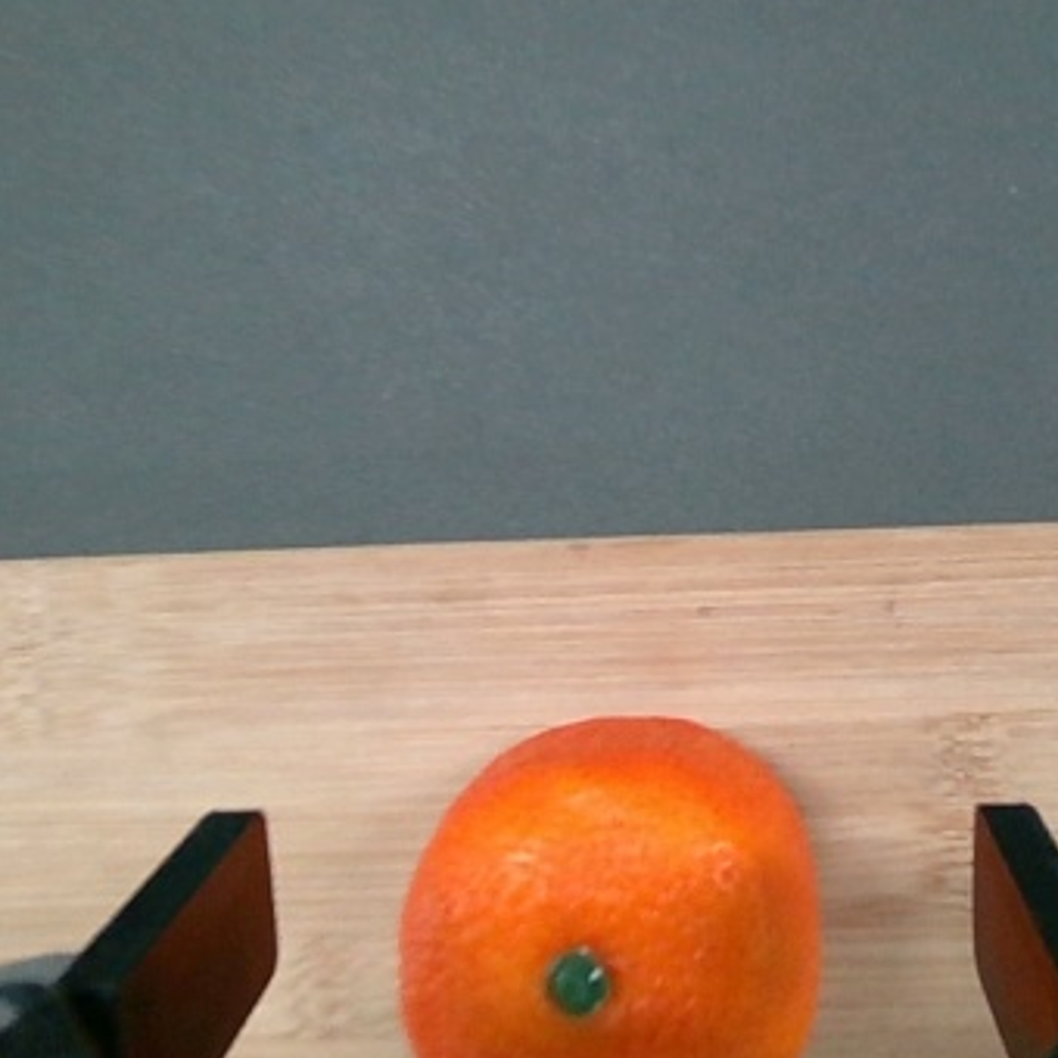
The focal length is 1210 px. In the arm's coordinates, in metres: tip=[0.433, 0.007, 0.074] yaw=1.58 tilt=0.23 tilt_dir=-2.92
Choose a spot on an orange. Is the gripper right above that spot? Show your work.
Orange: pixel (614, 935)
Spot straight below the gripper: (636, 868)
Error right in the image ~ -0.003 m
Error up in the image ~ -0.009 m
Image right, in the arm's axes = (cos(yaw), sin(yaw)) = (cos(1.58), sin(1.58)) = (-0.009, 1.000)
Image up, in the arm's axes = (-sin(yaw), cos(yaw)) = (-1.000, -0.009)
Move = error right * image right + error up * image up = -0.003 * (-0.009, 1.000) + (-0.009) * (-1.000, -0.009) = (0.009, -0.003) m
New position = tip + move = (0.433, 0.007) + (0.009, -0.003) = (0.442, 0.004) m
Distance to move = sqrt(0.009**2 + (-0.003)**2) = 0.009 m
Lined up (within 0.02 m)? 0.009 < 0.02, so yes
